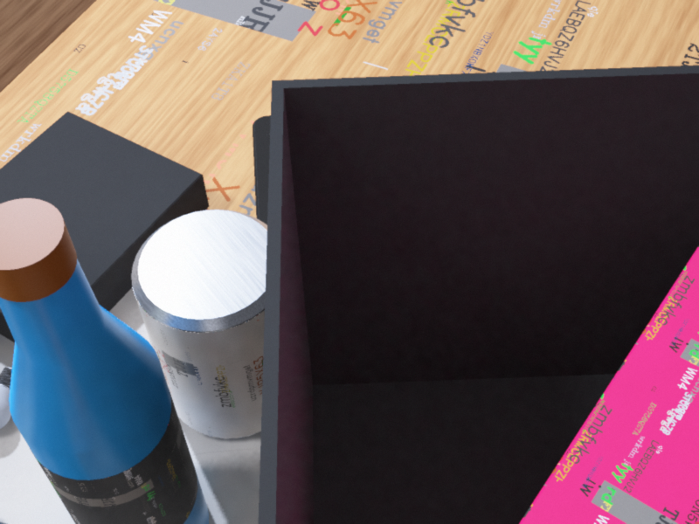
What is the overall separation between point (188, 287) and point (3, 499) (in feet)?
0.536

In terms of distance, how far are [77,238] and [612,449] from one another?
36.0 cm

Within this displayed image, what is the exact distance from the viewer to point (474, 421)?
51.4 centimetres

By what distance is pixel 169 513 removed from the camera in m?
0.424

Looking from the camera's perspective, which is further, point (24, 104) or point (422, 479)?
point (24, 104)

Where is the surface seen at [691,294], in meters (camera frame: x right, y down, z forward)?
(0.125, 0.012, 0.346)

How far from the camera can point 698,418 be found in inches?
12.49

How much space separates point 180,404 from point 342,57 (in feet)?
1.069

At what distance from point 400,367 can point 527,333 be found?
0.235 ft

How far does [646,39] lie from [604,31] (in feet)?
0.104

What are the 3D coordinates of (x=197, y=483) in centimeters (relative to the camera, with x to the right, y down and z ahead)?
(-7.3, 10.7, 45.6)

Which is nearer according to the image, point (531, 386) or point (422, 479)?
point (422, 479)

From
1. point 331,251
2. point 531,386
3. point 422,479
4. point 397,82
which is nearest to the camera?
point 397,82

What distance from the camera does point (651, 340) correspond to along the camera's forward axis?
336mm

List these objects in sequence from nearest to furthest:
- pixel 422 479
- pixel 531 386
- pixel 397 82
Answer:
pixel 397 82 → pixel 422 479 → pixel 531 386

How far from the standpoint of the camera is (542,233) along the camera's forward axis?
432 mm

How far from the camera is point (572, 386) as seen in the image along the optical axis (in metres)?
0.526

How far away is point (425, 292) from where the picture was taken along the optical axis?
465 mm

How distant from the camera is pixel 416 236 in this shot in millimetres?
431

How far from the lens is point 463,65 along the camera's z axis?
27.75 inches

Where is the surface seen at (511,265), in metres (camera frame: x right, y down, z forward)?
(0.077, 0.001, 0.450)

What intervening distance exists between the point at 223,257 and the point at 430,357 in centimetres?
13.2

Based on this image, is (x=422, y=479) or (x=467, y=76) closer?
(x=467, y=76)
